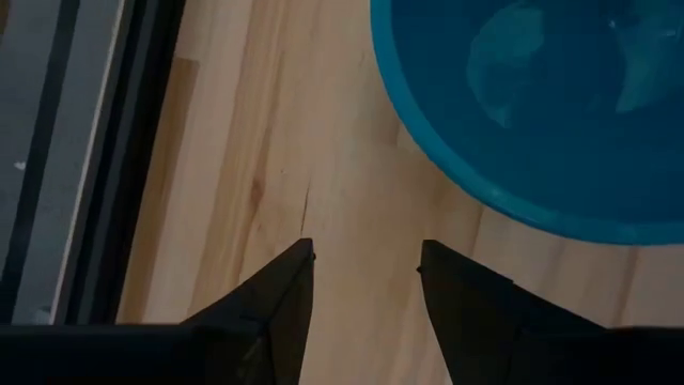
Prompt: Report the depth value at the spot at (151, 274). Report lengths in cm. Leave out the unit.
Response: 18.5

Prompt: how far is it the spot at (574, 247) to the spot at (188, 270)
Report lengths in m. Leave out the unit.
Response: 0.190

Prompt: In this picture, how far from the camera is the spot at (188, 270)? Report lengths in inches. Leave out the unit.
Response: 7.2

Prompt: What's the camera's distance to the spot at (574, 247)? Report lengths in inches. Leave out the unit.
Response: 6.2

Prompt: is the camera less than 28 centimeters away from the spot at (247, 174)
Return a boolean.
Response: true

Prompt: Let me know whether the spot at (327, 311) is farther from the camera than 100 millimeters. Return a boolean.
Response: true

